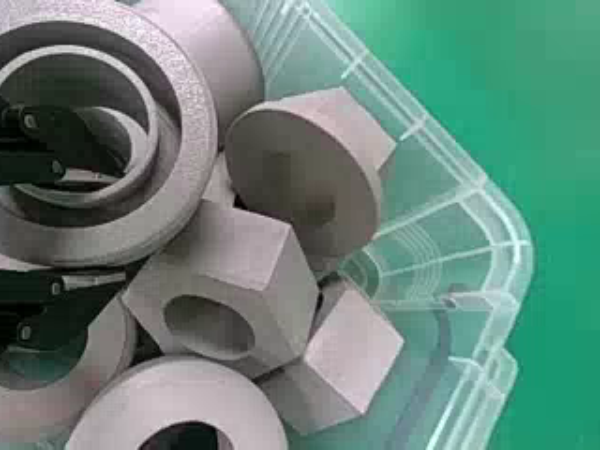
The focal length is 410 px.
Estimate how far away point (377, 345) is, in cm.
23.1
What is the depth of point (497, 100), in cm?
47.9
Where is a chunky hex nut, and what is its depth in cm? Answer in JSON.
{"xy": [222, 295], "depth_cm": 18.8}
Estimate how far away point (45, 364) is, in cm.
23.1
